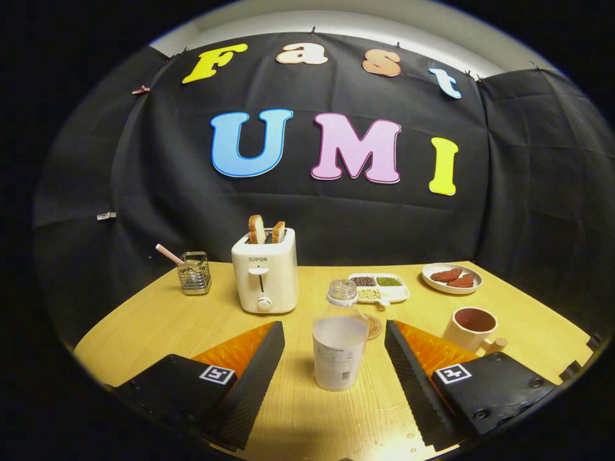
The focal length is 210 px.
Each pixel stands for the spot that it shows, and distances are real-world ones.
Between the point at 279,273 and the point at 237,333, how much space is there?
0.15 m

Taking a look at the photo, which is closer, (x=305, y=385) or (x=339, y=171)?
(x=305, y=385)

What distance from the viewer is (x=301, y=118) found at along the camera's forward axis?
25.97 inches

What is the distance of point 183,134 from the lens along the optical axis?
2.026 ft

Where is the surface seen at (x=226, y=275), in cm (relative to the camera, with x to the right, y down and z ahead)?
(-24.0, 14.6, 56.7)

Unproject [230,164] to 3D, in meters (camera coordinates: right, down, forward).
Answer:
(-0.271, -0.258, 0.663)

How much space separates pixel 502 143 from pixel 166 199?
1626 mm

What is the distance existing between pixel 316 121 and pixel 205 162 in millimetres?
425

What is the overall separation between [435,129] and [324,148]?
54.1 centimetres

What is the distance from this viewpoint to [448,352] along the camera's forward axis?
7.4cm

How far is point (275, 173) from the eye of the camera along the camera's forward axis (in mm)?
685

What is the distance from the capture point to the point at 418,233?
0.78m

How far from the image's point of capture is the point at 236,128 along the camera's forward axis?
643 millimetres

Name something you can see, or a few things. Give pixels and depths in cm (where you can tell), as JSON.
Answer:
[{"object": "round wooden coaster", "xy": [373, 326]}, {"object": "wire holder", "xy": [194, 273]}, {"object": "white toaster", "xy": [264, 271], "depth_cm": 34.9}, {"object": "cream cup", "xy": [472, 328]}, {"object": "clear plastic bottle", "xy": [339, 342]}, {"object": "wooden table", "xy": [135, 320]}]

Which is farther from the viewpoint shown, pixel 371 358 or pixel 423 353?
pixel 371 358

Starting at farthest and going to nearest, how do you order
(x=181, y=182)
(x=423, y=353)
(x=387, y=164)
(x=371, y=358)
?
1. (x=387, y=164)
2. (x=181, y=182)
3. (x=371, y=358)
4. (x=423, y=353)

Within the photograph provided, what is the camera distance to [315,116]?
26.10 inches

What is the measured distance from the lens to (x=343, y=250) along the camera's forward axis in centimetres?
75.5
